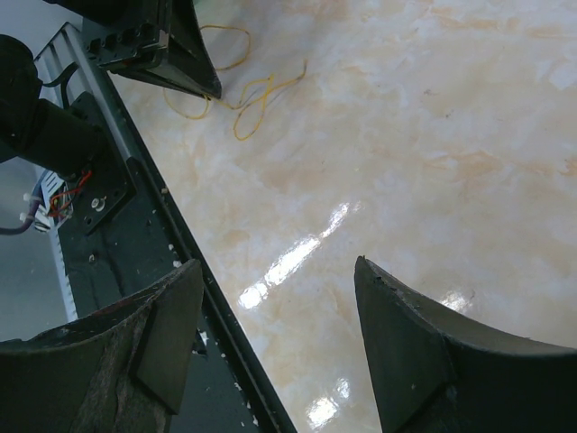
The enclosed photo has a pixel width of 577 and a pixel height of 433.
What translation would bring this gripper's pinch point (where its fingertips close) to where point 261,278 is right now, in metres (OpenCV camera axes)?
(-0.015, 0.021, 0.096)

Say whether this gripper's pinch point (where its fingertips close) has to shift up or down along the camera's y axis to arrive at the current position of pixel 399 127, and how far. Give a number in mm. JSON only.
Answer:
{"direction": "up", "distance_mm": 81}

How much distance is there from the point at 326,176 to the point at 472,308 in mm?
121

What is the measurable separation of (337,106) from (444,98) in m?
0.073

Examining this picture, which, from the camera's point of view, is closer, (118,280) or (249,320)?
(249,320)

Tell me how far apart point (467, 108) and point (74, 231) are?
0.363 meters

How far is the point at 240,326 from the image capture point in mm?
244

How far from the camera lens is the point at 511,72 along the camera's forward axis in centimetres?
20.9

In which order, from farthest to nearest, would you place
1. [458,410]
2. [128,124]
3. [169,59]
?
[128,124] → [169,59] → [458,410]

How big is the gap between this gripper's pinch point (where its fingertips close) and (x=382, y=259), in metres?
0.086

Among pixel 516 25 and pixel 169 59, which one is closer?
pixel 516 25

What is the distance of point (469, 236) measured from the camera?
0.193 m

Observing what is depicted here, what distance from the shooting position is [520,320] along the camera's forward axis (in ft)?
0.558

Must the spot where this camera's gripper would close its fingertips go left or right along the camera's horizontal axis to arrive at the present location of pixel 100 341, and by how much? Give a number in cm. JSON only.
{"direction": "left", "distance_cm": 3.3}

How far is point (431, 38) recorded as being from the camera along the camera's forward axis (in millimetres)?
242

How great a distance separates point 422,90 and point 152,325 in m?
0.220

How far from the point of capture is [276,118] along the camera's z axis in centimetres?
28.5

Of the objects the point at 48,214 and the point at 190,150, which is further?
the point at 48,214

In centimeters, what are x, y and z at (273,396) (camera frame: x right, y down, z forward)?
(-0.9, 10.9, 21.7)

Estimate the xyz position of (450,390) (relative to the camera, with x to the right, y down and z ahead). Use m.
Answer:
(0.030, 0.032, 0.065)

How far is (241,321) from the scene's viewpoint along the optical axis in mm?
242

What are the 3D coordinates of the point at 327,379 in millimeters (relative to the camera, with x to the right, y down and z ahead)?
(23, 93, 204)

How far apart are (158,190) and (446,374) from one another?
12.13 inches

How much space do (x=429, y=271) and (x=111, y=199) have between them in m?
0.288

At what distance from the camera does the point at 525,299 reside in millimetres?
172

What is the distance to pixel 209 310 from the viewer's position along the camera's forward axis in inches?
10.14

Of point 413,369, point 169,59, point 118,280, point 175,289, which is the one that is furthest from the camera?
point 118,280
